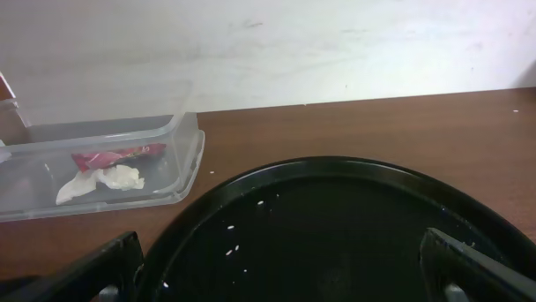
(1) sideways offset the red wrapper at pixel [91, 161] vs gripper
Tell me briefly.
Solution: I'd say 25.4 centimeters left.
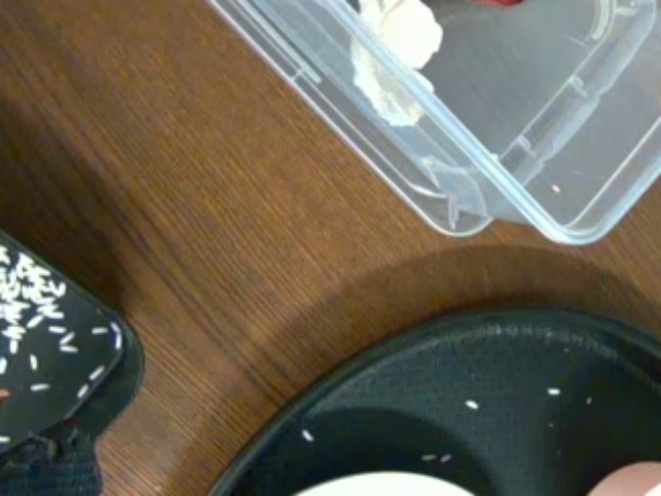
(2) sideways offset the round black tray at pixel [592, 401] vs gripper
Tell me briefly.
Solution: I'd say 9.4 centimeters right.
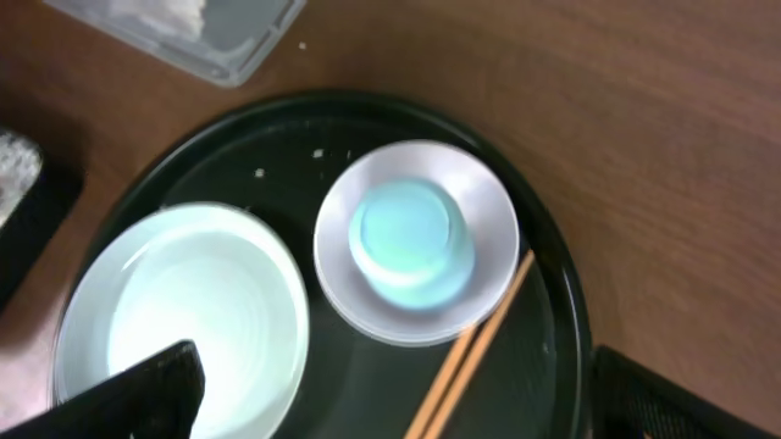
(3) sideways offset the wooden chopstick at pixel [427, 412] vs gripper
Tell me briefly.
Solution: I'd say 2.5 centimeters right.
